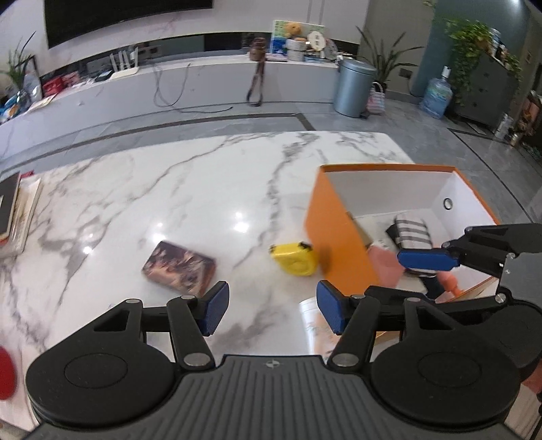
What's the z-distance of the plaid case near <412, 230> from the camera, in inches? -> 13.0 inches.
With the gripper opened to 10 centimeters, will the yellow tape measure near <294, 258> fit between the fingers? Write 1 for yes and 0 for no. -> 1
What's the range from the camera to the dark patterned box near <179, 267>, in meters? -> Looks like 0.308 meters.
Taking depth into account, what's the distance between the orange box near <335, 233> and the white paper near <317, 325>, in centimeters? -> 11.0 centimeters or so.
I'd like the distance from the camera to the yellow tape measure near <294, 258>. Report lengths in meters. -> About 0.312 meters.
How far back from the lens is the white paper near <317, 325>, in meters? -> Maybe 0.274 meters.
